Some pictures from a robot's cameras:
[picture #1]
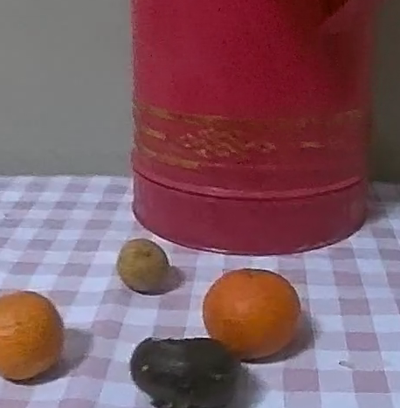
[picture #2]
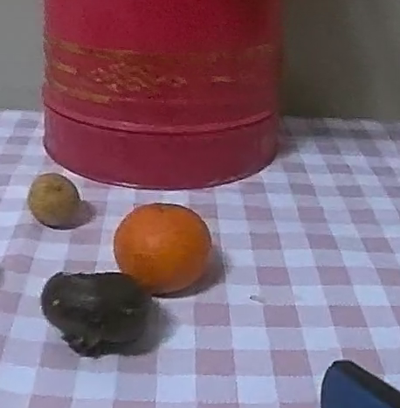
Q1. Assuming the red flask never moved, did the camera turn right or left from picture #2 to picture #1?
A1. left

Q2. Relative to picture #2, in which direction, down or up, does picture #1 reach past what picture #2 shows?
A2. up

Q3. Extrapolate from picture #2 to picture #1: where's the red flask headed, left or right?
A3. right

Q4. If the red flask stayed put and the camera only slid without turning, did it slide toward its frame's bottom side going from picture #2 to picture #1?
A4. no

